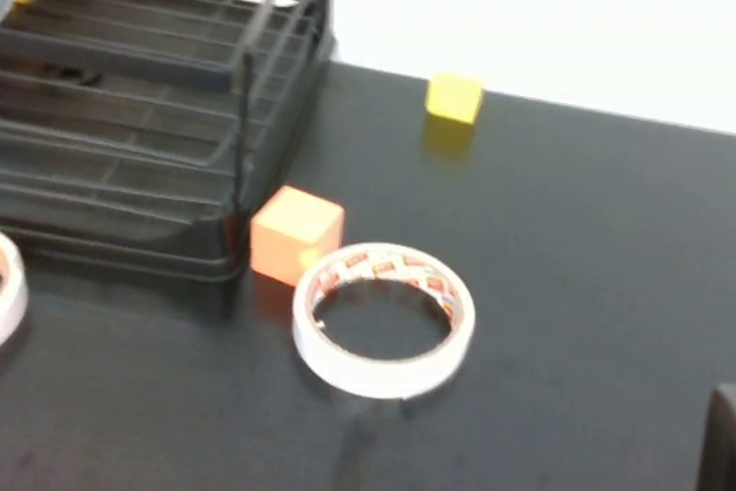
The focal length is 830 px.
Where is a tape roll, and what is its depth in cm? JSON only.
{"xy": [413, 376], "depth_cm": 41.5}
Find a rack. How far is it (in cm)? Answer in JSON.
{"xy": [129, 166], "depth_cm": 50.0}
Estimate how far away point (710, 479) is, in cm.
11.4
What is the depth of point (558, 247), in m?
0.53
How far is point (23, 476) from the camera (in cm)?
35.3
